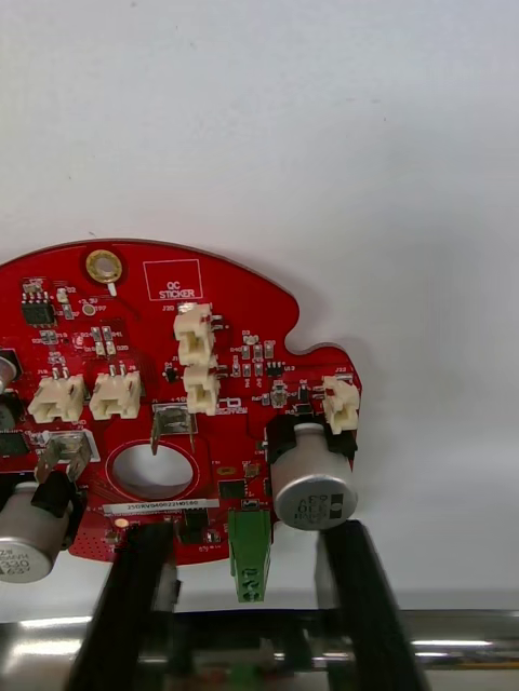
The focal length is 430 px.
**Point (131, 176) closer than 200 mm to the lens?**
yes

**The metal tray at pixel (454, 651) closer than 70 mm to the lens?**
no

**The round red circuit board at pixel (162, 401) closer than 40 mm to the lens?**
no

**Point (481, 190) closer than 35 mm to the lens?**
no

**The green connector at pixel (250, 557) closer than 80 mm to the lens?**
no

